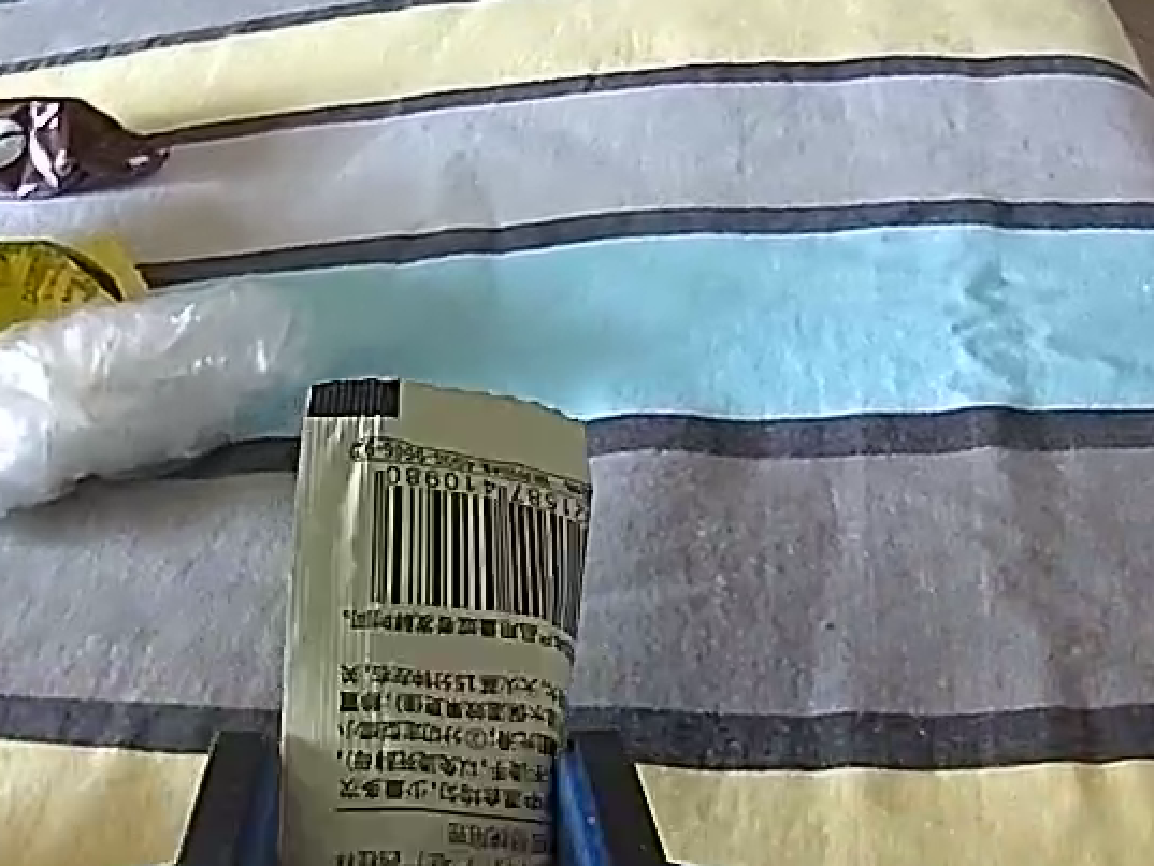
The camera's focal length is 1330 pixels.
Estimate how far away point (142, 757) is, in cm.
17.8
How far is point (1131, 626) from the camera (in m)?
0.153
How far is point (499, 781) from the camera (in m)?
0.118
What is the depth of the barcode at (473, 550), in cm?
13.4
